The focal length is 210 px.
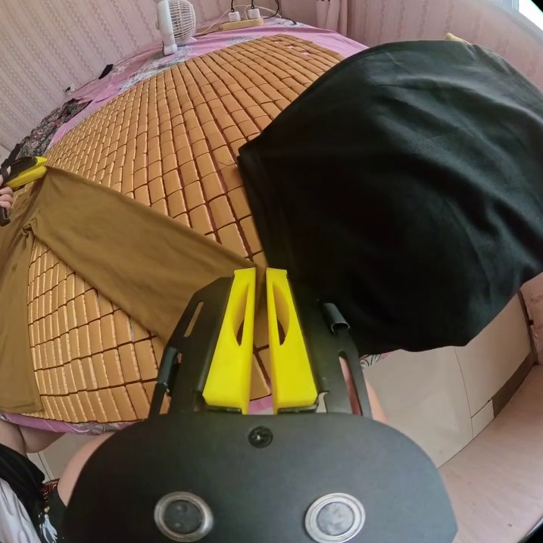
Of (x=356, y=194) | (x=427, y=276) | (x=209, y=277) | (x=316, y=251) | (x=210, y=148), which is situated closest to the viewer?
(x=427, y=276)

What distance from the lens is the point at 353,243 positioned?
0.15 m

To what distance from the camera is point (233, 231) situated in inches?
9.38

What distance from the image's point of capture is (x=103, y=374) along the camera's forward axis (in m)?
0.20

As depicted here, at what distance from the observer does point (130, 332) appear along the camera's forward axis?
8.63 inches

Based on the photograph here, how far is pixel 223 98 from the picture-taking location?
34.5cm

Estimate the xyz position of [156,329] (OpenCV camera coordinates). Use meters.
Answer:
(-0.129, 0.066, 0.212)

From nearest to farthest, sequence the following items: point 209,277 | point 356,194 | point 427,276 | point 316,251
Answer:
point 427,276 < point 356,194 < point 316,251 < point 209,277

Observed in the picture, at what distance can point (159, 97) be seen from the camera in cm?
40.2

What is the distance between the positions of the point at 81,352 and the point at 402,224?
1.297ft

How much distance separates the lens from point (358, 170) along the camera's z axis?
0.451 feet

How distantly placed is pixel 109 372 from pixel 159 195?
256mm

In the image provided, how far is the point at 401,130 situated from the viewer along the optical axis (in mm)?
117

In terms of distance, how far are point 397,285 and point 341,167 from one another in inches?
3.76

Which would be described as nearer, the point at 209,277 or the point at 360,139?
the point at 360,139

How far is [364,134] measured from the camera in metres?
0.13

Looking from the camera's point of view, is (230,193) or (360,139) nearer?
(360,139)

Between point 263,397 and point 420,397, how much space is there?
3.022 feet

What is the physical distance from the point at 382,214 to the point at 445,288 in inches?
2.51

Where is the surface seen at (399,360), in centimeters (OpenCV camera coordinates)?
(53.5, 36.9, 75.1)

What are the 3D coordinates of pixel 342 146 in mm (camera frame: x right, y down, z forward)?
(57, -97, 145)

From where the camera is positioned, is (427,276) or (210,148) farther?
(210,148)

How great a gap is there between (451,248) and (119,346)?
340 mm
